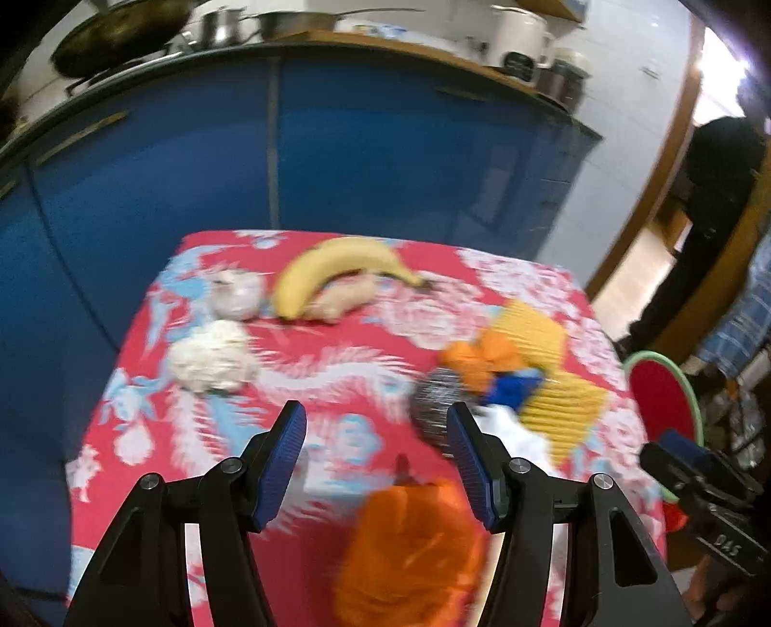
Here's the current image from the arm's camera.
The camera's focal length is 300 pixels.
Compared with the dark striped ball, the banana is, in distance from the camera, farther.
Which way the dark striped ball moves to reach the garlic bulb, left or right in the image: left.
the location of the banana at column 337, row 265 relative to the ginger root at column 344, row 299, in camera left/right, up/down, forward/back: 1.0 cm to the left, 3.6 cm up and 2.3 cm forward
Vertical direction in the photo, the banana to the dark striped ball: down.
